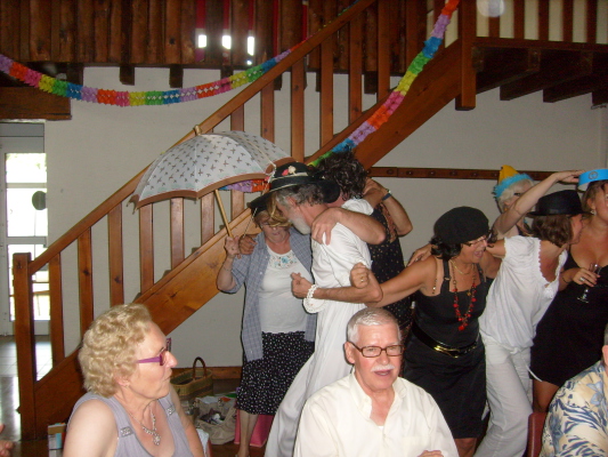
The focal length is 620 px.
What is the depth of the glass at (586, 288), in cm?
295.0
